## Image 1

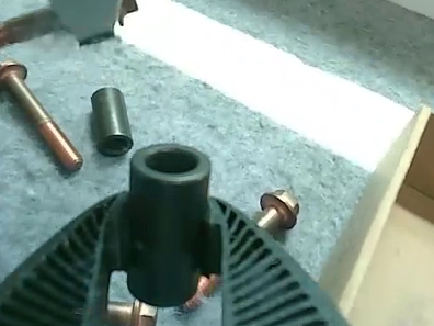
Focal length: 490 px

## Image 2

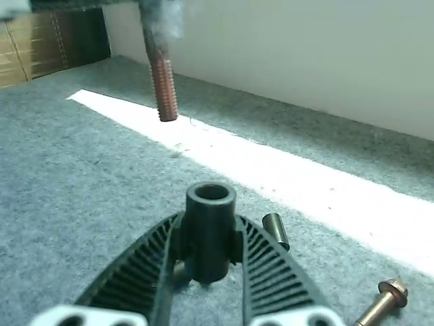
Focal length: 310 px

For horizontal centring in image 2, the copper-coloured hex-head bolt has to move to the left.
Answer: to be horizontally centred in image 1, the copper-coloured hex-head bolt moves right.
